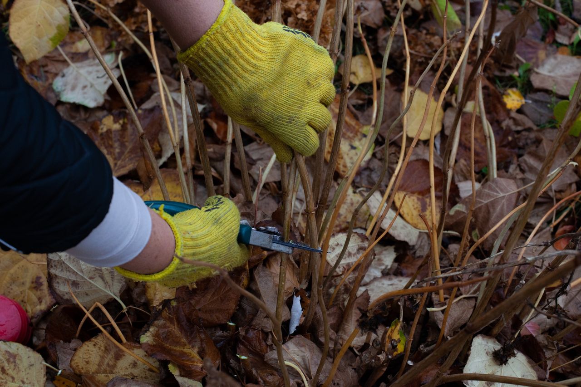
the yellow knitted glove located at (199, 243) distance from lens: 639 mm
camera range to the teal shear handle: 703 mm
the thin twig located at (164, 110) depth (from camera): 771 mm
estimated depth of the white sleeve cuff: 561 mm
